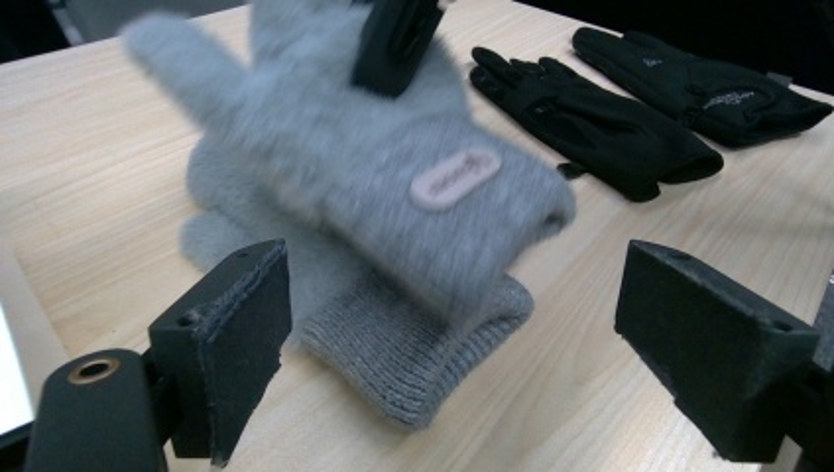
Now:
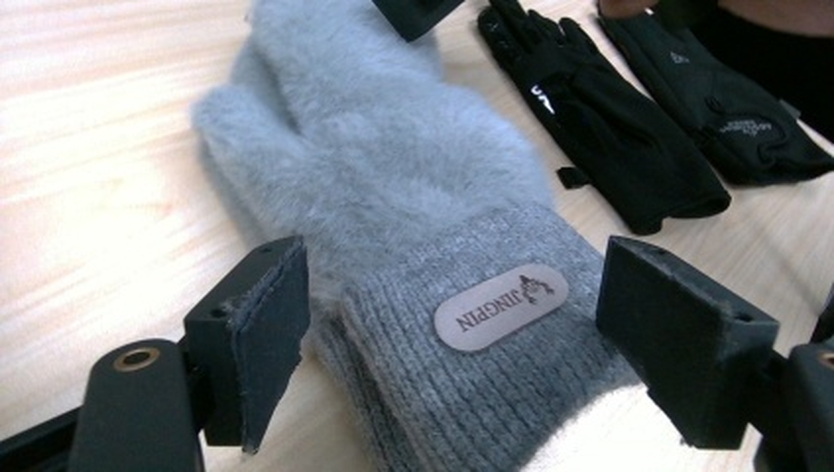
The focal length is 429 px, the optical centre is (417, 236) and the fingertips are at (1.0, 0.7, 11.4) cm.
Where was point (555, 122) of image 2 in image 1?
[546, 133]
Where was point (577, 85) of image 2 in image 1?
[561, 102]
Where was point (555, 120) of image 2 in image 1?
[546, 131]
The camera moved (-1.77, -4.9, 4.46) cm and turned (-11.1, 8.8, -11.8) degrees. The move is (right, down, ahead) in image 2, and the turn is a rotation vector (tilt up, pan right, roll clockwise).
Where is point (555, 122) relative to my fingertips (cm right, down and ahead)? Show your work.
Same point in image 1: (546, 133)
Lens distortion: small
Without the rotation = (546, 133) rotated by (11.1, -8.8, 11.8) degrees = (510, 69)
Parallax in y = 69 - 122 = -53 px
Pixels from centre = 69 - 236 = -167 px
Depth = (focal length · move down - pixels from centre · move ahead) / parallax = (429 · (-4.9) - (-167) · 4.46) / (-53) = (-2102.1 - (-744.82)) / (-53) = -1357.28 / (-53) = 25.6 cm
Right of the camera = (x - centre x) · depth / focal length = (555 - 417) · 25.6 / 429 = 8.2 cm
Down from the camera = (y - centre y) · depth / focal length = (122 - 236) · 25.6 / 429 = -6.8 cm
Offset = (right, down, depth) - fingertips = (8.2, -6.8, 25.6) - (1.0, 0.7, 11.4) = (7.2, -7.5, 14.2) cm
Between the fingers? no
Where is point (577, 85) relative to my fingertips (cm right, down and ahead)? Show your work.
Same point in image 1: (561, 102)
Lens distortion: small
Without the rotation = (561, 102) rotated by (11.1, -8.8, 11.8) degrees = (532, 41)
Parallax in x = 532 - 577 = -45 px
Pixels from centre = 532 - 417 = 115 px
Depth = (focal length · move right - pixels from centre · move ahead) / parallax = (429 · (-1.77) - 115 · 4.46) / (-45) = (-759.33 - 512.9) / (-45) = -1272.23 / (-45) = 28.3 cm
Right of the camera = (x - centre x) · depth / focal length = (577 - 417) · 28.3 / 429 = 10.6 cm
Down from the camera = (y - centre y) · depth / focal length = (85 - 236) · 28.3 / 429 = -10.0 cm
Offset = (right, down, depth) - fingertips = (10.6, -10.0, 28.3) - (1.0, 0.7, 11.4) = (9.6, -10.7, 16.9) cm
Between the fingers? no
